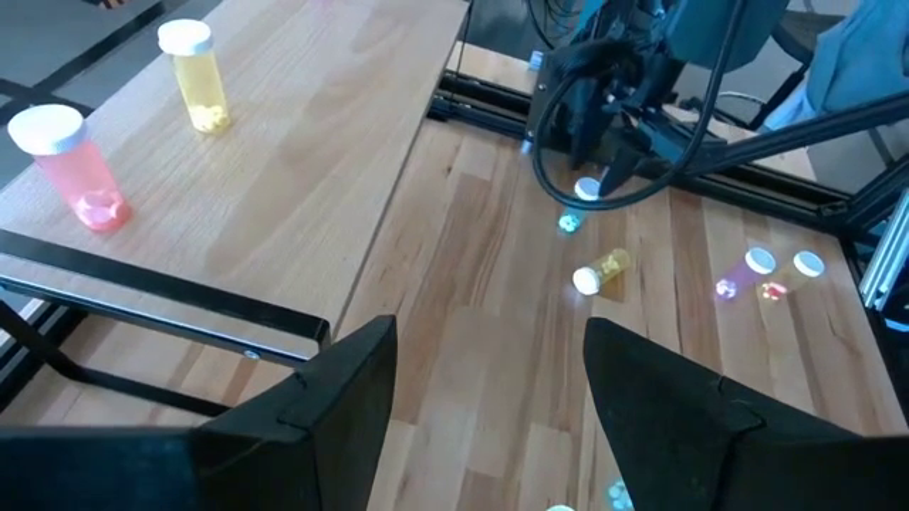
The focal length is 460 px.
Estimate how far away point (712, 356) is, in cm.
44.1
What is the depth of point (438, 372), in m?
0.386
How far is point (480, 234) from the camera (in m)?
0.481
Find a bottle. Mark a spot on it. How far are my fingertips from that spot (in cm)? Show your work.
Where the fingertips would meet: at (500, 339), depth ≈ 11.0 cm
Bottle: at (49, 129), depth ≈ 19.9 cm
Forward = object depth - fingertip depth = 19.9 - 11.0 = 8.9 cm
Right of the fingertips ≈ -18.9 cm
Down from the fingertips ≈ -7.6 cm
Total distance = √(forward² + right² + down²) = √(8.9² + (-18.9)² + (-7.6)²) = 22.2 cm
